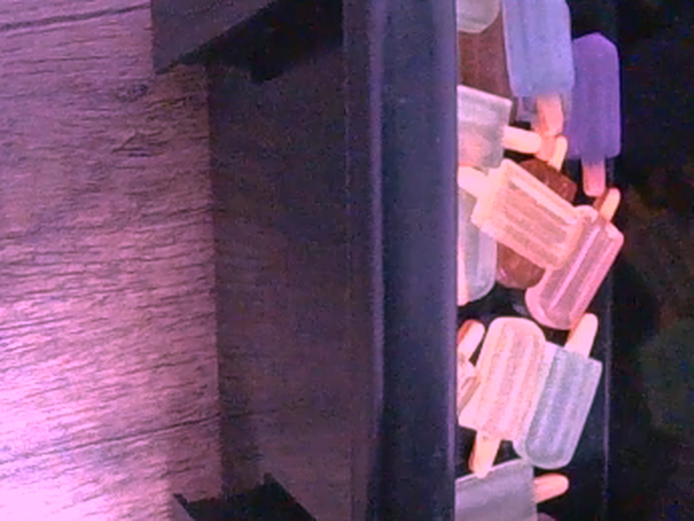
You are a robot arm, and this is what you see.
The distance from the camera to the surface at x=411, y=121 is 0.08 m.
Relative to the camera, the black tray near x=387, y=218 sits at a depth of 0.08 m.
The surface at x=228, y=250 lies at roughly 0.14 m from the camera.
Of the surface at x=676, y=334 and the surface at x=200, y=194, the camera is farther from the surface at x=676, y=334.
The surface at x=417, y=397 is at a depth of 0.08 m.
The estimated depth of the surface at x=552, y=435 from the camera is 0.18 m.
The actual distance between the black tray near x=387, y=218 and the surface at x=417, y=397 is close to 0.02 m.
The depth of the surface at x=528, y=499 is 0.18 m.
